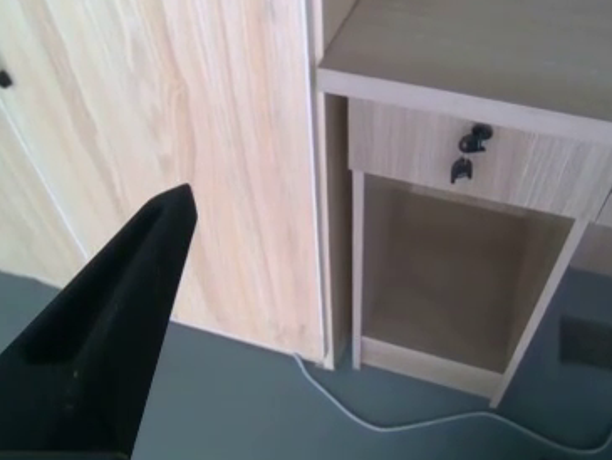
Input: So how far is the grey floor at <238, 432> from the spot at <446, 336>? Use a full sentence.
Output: The real-world distance between the grey floor at <238, 432> and the spot at <446, 336> is approximately 417 mm.
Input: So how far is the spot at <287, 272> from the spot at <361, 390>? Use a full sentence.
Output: The real-world distance between the spot at <287, 272> and the spot at <361, 390> is approximately 346 mm.
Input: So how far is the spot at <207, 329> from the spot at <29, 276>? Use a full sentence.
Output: The real-world distance between the spot at <207, 329> and the spot at <29, 276> is approximately 470 mm.
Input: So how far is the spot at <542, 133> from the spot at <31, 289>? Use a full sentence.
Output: The real-world distance between the spot at <542, 133> and the spot at <31, 289> is approximately 1131 mm.
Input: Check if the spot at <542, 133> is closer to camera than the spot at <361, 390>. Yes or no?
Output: Yes.
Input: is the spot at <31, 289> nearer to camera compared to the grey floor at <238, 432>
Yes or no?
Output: No.
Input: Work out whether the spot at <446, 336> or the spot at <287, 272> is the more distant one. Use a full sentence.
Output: Of the spot at <446, 336> and the spot at <287, 272>, the one farther from the camera is the spot at <446, 336>.
